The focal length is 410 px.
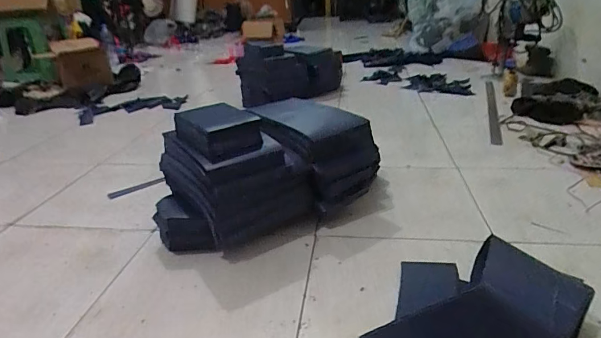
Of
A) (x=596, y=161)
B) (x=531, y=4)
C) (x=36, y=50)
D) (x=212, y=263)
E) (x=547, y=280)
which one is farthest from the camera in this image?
(x=36, y=50)

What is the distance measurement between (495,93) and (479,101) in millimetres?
124

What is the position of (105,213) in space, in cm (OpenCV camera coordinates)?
(-51.4, 11.6, 106.8)

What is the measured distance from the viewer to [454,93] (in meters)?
2.03

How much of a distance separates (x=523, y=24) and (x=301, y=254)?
1.90m

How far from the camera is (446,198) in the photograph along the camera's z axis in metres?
1.05

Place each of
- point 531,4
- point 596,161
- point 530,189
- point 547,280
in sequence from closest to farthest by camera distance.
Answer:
point 547,280, point 530,189, point 596,161, point 531,4

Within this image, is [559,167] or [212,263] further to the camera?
[559,167]

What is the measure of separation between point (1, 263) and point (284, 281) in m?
0.65

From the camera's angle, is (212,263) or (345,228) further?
(345,228)

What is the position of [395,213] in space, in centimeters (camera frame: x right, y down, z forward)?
(23.8, 11.1, 102.1)

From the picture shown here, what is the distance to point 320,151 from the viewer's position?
93.1 centimetres

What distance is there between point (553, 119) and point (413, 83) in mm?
769

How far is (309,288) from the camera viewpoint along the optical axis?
77.5cm

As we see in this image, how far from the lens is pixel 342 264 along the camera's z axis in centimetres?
83.9

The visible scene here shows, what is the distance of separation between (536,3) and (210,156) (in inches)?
76.46

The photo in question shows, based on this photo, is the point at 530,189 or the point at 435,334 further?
the point at 530,189

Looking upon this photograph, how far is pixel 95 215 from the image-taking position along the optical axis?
3.534 ft

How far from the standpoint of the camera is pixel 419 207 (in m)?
1.02

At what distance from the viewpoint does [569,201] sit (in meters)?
1.02

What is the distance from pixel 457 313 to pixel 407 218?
48.8 cm

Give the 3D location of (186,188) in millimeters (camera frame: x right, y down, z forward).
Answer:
(-244, 41, 872)

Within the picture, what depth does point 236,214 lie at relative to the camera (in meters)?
0.87
